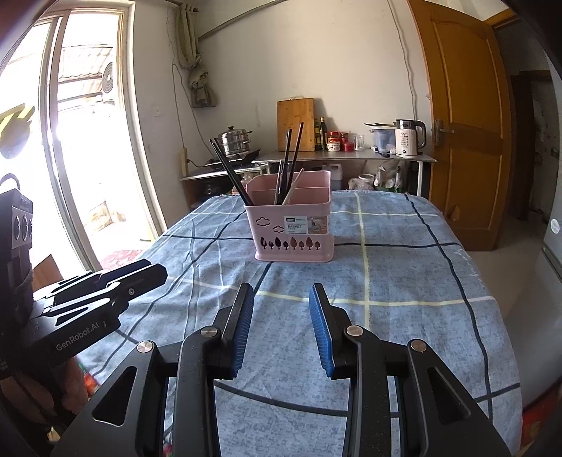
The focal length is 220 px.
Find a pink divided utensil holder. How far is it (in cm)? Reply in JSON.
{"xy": [293, 232], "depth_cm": 36.9}
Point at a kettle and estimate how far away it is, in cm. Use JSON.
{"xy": [408, 143], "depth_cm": 103.8}
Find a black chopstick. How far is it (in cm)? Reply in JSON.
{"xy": [235, 178], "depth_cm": 34.4}
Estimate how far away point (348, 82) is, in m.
1.314
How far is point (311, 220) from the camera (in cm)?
34.8
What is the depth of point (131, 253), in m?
2.019
